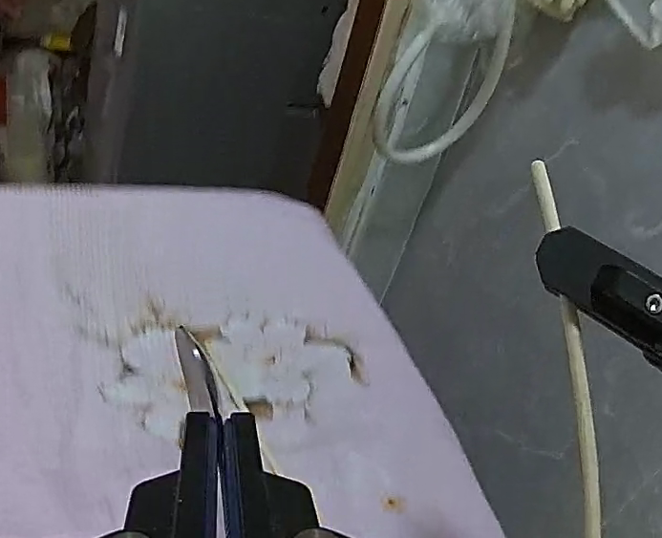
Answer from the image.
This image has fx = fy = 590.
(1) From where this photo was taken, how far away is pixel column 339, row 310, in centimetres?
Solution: ~48.2 cm
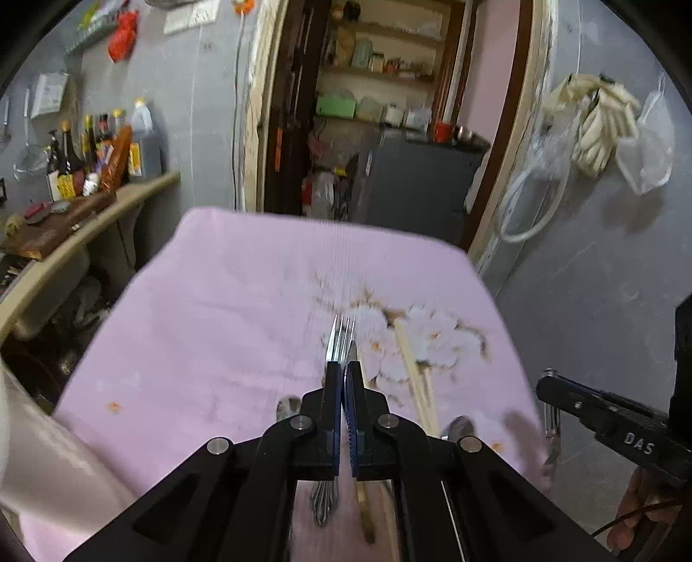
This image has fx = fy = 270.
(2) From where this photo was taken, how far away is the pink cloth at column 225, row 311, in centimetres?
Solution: ~26.2 cm
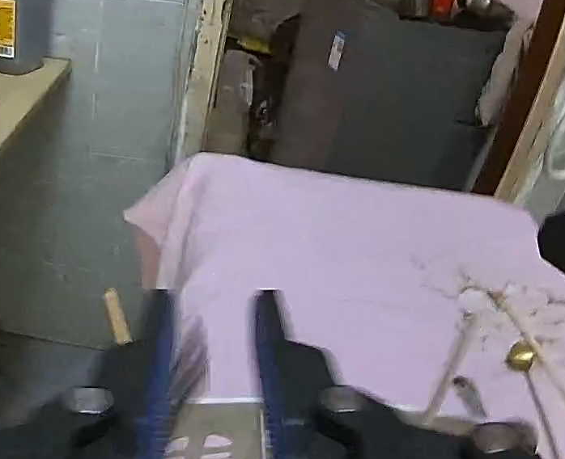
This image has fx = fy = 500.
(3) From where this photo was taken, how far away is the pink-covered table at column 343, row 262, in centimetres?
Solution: ~50.3 cm
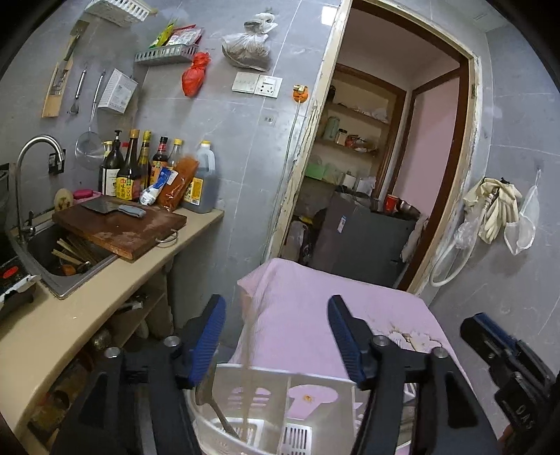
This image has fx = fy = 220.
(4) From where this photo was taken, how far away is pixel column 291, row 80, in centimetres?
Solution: ~60.5 cm
